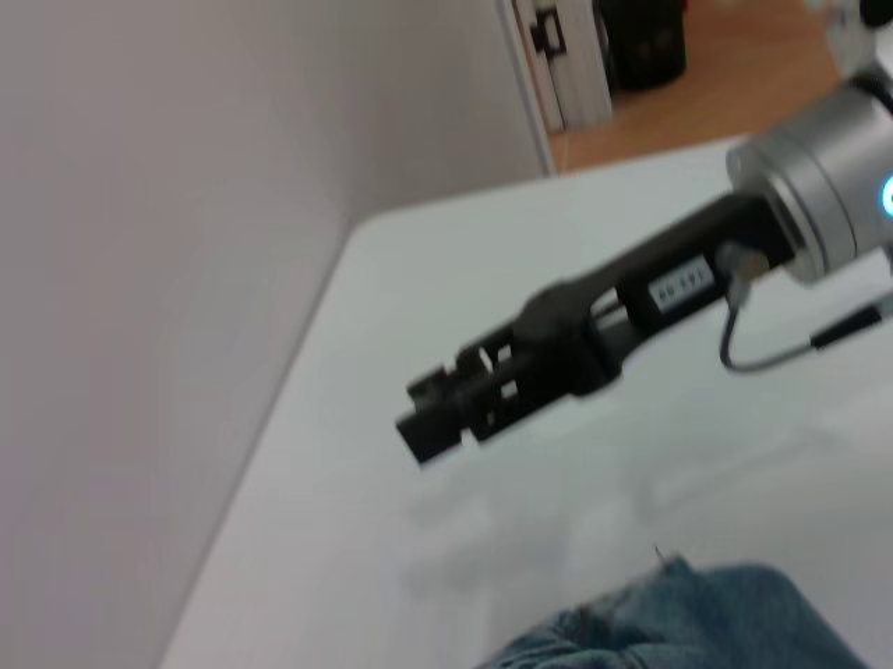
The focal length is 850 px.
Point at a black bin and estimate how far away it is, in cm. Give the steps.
Location: (646, 35)
Edges: (609, 45), (685, 41)
Size in the image = sqrt((685 - 609)^2 + (45 - 41)^2) = 76 px
True size: about 20.2 cm
Depth = focal length * true size / size in the image = 850 * 20.2 / 76 = 225.9 cm
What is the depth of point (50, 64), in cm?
40.4
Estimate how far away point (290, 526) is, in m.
0.465
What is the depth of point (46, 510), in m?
0.359
